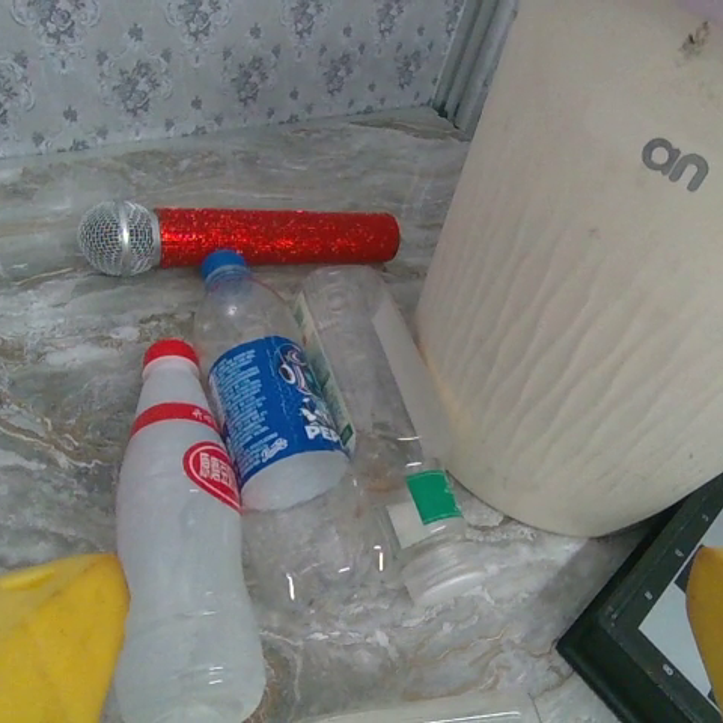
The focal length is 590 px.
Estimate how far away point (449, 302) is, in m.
0.315
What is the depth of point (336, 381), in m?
0.338
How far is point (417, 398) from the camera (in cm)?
34.1
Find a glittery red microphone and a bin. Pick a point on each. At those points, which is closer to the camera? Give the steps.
Glittery red microphone: at (253, 237), depth ≈ 42.3 cm
Bin: at (630, 302), depth ≈ 21.9 cm
Compare the depths: 21.9 < 42.3
Answer: bin
